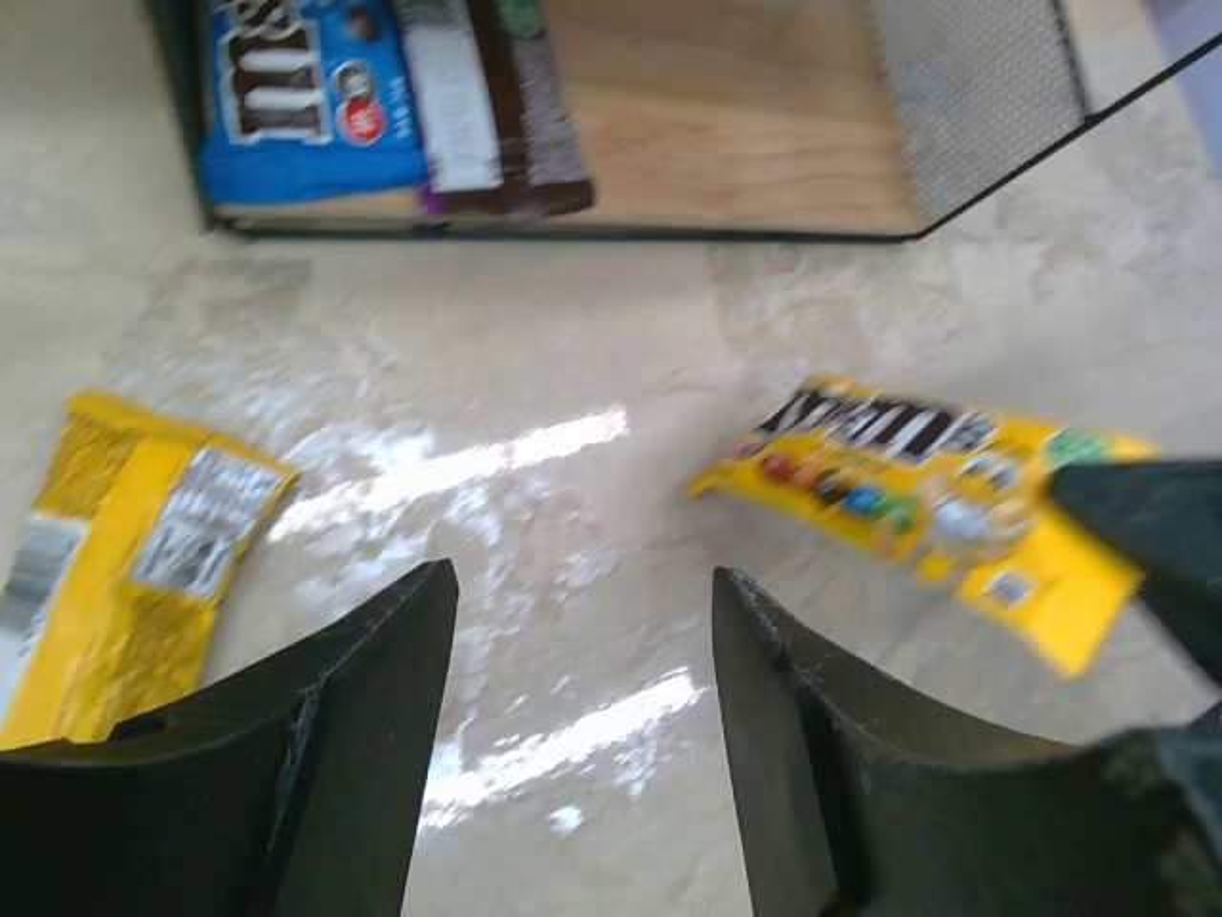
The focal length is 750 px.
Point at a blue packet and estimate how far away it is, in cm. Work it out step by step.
Location: (308, 75)
Opposite edges: (212, 102), (411, 102)
Size in the image = 411 - 212 = 199 px
True size ≈ 5.7 cm
Depth = focal length × true size / size in the image = 750 × 5.7 / 199 = 21.5 cm
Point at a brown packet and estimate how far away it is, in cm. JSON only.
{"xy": [503, 148], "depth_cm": 25.5}
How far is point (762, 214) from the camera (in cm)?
30.4
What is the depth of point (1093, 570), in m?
0.18
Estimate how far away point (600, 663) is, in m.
0.26
